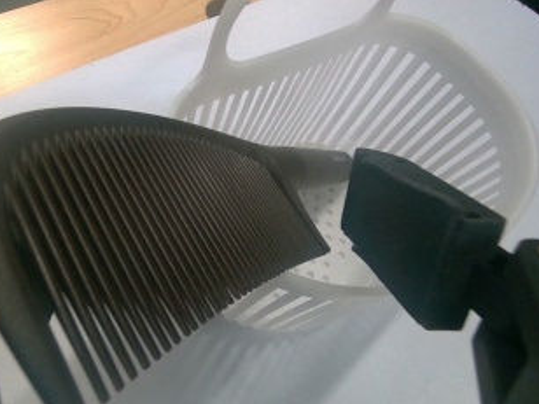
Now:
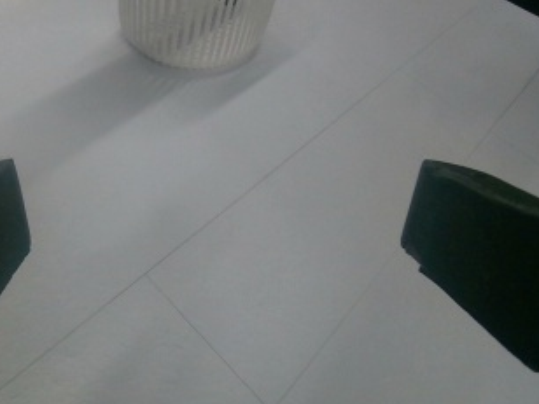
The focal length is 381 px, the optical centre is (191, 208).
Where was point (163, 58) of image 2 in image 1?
[226, 313]
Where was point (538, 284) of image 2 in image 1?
on the gripper
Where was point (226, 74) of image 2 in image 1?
[323, 326]
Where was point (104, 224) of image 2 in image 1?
out of view
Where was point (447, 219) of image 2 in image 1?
on the gripper
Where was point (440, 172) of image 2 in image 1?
on the gripper
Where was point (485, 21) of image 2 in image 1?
out of view
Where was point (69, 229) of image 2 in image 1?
out of view
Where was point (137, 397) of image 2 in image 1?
out of view
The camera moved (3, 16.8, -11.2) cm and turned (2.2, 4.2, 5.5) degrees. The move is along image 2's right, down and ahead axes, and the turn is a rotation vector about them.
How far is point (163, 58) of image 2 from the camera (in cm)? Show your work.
In image 1: (226, 313)
Lens distortion: small
Corrected for the turn = (226, 313) rotated by (-2.2, -4.2, -5.5) degrees = (209, 326)
Shift in y = 326 - 58 = 268 px
Pixels from centre = 326 - 208 = 118 px
Depth = (focal length · move down - pixels from centre · move ahead) / shift = (381 · 16.8 - 118 · (-11.2)) / 268 = (6400.8 - (-1321.6)) / 268 = 7722.4 / 268 = 28.8 cm
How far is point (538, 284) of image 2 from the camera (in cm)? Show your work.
In image 1: it moves with the camera, so can't triangulate
Depth by eye ≈ 6.3 cm
